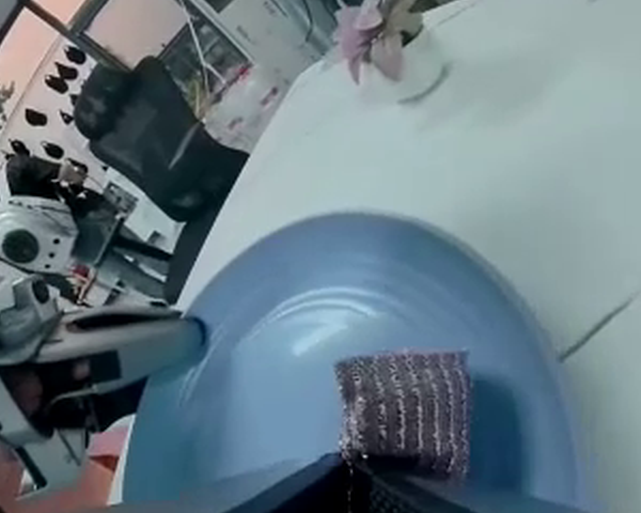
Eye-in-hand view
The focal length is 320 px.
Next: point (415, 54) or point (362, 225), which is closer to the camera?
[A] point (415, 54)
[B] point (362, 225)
B
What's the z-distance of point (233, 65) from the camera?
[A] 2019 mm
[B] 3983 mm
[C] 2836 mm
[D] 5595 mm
C
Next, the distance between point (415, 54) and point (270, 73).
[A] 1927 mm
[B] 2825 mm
B
